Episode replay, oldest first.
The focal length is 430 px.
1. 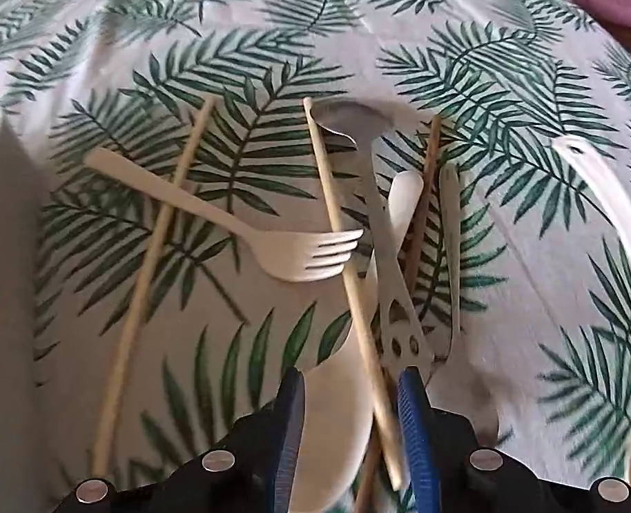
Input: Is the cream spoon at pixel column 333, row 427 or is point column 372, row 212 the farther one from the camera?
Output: Point column 372, row 212
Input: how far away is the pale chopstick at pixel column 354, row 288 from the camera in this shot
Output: 6.4 in
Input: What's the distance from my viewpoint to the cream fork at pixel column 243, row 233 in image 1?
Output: 7.0 in
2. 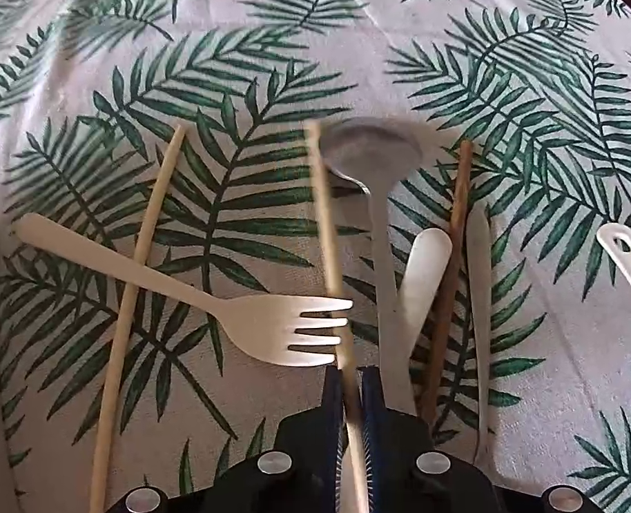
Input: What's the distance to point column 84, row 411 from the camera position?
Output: 5.1 in
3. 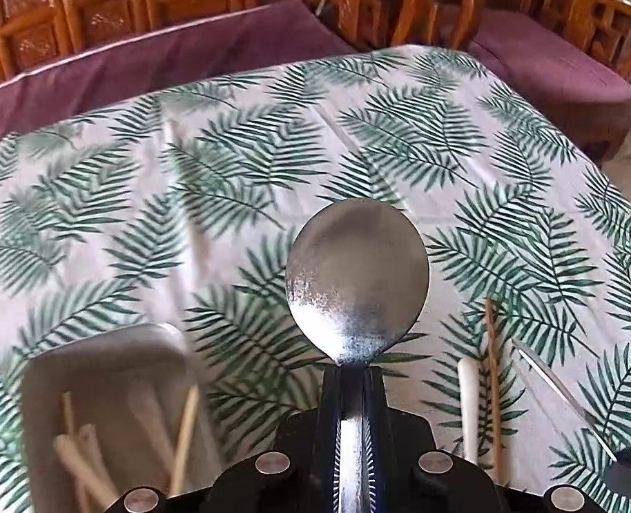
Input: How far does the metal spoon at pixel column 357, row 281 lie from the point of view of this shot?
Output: 4.8 in
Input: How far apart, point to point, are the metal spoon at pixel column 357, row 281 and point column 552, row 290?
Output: 11.5 in
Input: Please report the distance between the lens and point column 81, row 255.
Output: 13.7 in
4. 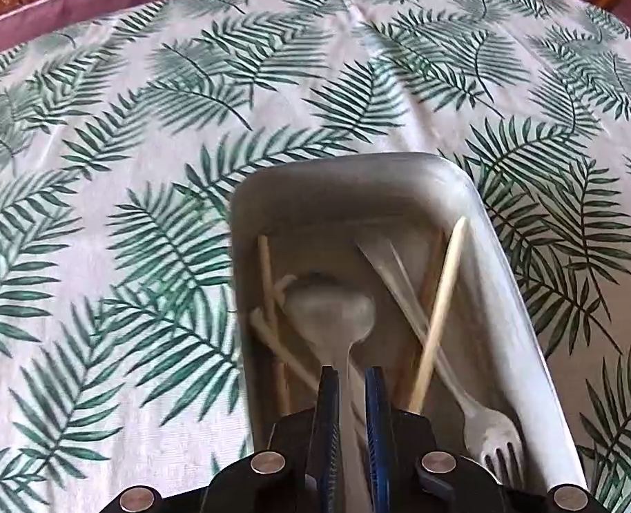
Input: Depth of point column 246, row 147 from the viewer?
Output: 11.5 in
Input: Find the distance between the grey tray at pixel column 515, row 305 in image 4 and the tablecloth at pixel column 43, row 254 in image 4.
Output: 11.1 in
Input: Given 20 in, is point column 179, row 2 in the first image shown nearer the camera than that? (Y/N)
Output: Y
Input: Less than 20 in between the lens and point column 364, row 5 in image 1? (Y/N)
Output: Y
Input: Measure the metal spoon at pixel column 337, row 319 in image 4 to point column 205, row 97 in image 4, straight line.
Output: 8.8 in
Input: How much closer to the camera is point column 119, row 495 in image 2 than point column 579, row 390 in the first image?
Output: 1.3 in
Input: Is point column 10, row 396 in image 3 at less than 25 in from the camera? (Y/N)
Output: Y
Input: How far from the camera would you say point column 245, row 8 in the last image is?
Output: 16.6 in
